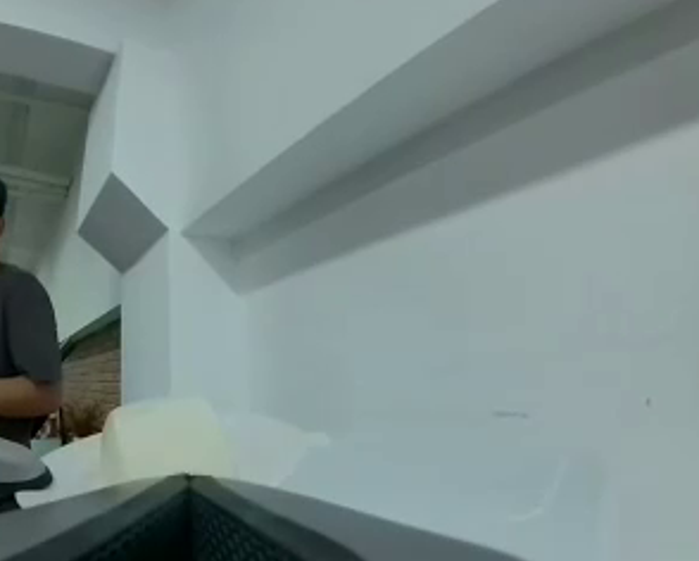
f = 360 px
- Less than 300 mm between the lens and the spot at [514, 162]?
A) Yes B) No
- B
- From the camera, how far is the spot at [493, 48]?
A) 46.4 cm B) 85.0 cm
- A
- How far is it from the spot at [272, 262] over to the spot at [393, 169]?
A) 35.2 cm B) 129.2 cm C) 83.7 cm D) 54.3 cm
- A
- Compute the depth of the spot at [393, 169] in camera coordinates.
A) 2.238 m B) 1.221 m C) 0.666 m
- C
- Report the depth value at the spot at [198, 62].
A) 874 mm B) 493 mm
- A
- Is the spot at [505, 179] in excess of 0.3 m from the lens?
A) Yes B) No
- A
